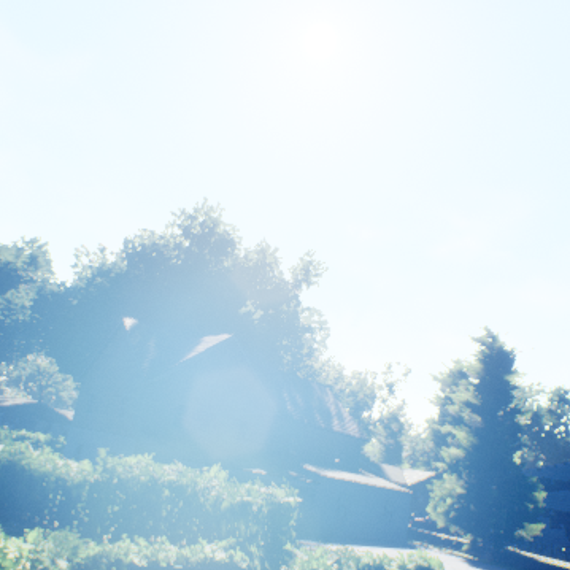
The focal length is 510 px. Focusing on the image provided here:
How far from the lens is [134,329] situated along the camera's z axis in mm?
32943

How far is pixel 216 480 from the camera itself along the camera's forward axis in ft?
38.8

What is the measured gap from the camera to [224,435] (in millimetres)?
31970

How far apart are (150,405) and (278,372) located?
15590 millimetres

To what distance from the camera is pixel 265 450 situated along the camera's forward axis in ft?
112

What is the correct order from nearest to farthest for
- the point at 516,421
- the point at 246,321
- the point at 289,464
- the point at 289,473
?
the point at 289,473
the point at 289,464
the point at 516,421
the point at 246,321

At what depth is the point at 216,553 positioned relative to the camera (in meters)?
8.29

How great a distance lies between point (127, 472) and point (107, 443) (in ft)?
61.1

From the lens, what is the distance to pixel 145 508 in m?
12.6

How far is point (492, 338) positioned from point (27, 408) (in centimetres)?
4952

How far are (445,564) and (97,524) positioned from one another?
21.6 metres

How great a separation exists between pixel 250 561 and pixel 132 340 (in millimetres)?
24330

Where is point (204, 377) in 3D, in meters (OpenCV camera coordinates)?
(-5.22, 6.04, 31.55)

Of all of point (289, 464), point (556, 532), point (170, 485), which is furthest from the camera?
point (556, 532)

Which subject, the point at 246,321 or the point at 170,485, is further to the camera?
the point at 246,321

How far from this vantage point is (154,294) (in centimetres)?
4569

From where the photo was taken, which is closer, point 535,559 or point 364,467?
point 535,559

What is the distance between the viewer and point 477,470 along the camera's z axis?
1408 inches

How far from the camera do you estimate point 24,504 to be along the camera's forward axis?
56.5 ft

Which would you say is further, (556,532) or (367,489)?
(556,532)

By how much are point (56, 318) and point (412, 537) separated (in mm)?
36472

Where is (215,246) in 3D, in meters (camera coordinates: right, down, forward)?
(-7.16, -3.45, 51.06)

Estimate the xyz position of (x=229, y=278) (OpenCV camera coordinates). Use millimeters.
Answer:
(-5802, -282, 51532)
